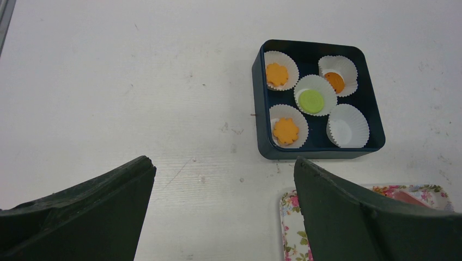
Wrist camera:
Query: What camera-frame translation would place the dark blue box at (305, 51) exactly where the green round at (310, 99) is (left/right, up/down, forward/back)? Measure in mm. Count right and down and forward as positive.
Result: [+8, +83, +0]
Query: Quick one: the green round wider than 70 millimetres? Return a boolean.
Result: False
